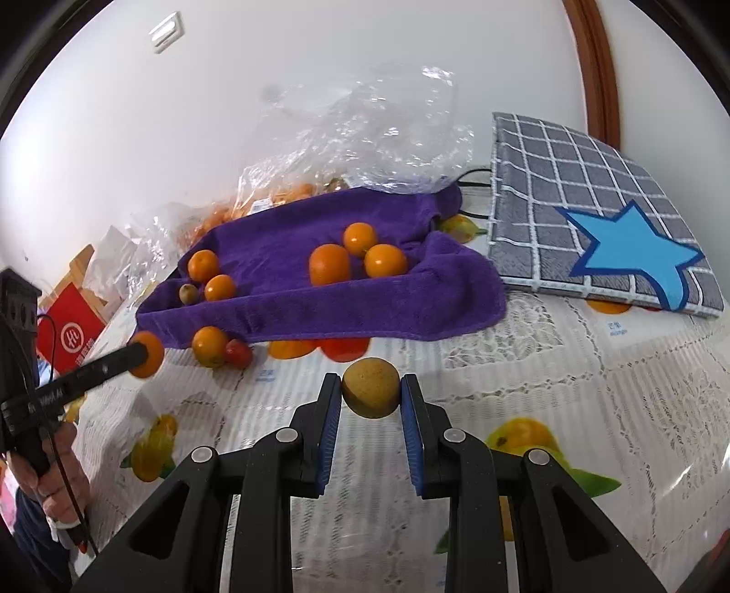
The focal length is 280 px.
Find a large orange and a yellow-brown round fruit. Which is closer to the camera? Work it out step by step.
Large orange: pixel (328, 260), depth ≈ 20.7 cm
Yellow-brown round fruit: pixel (371, 382), depth ≈ 11.0 cm
Compare the depths: 11.0 < 20.7
Closer to the camera: yellow-brown round fruit
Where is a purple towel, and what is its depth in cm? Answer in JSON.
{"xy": [450, 293], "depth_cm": 16.5}
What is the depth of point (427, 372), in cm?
15.9
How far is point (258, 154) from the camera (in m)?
0.422
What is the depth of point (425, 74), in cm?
22.5
